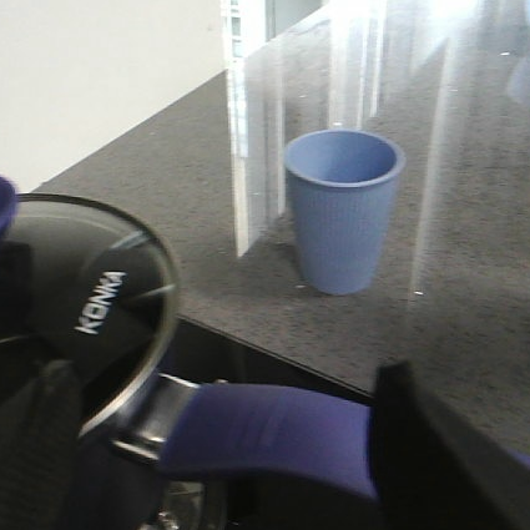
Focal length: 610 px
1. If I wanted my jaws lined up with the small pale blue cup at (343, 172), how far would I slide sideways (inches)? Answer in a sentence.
The sideways correction needed to align the end effector with the small pale blue cup at (343, 172) is 3.7 inches to the right.
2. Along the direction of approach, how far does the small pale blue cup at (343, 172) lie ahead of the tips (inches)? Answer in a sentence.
Along where the gripper points, the separation between its tips and the small pale blue cup at (343, 172) is 14.2 inches.
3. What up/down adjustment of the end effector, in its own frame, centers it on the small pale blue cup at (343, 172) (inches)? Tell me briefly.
You'd move 2.0 inches down.
